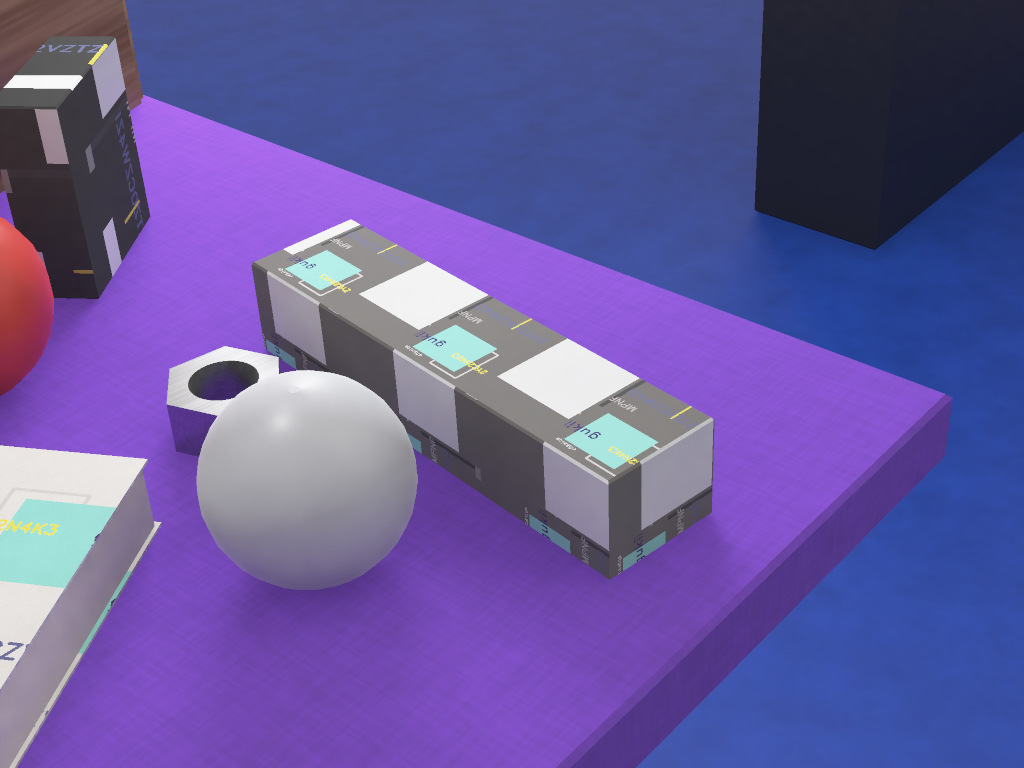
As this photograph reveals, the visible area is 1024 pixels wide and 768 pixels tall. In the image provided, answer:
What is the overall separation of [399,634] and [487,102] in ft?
6.845

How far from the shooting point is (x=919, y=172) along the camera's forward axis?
209.2 cm

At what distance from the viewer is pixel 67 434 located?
0.574m

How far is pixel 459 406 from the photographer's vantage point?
0.521 meters

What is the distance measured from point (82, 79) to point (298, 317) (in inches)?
5.44

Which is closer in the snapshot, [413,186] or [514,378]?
[514,378]

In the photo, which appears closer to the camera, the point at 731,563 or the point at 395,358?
the point at 731,563

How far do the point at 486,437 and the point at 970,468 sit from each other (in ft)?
4.190

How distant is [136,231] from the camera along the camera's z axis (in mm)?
689

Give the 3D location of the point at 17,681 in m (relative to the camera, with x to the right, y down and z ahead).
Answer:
(-0.136, 0.082, 0.444)

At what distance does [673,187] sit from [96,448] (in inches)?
68.61

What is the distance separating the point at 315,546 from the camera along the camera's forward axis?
1.520ft

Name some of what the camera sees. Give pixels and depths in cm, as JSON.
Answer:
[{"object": "box", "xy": [73, 162], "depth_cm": 62.0}]

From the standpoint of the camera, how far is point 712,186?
224.0 centimetres

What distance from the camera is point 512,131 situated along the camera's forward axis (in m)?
2.414

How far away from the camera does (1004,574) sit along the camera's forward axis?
1.555m

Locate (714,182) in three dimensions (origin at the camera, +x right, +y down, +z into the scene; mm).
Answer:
(283, -282, 2249)

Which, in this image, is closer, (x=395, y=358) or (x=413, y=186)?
(x=395, y=358)
